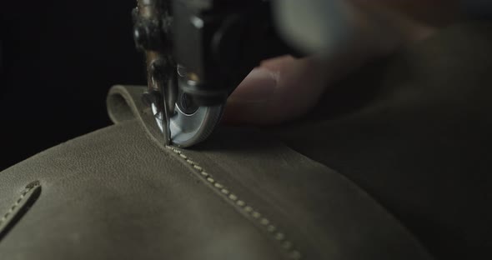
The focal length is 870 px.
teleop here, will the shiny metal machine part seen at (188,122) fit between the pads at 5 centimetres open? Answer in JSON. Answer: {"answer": true}
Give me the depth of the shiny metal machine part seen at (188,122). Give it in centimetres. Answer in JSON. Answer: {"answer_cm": 29.1}
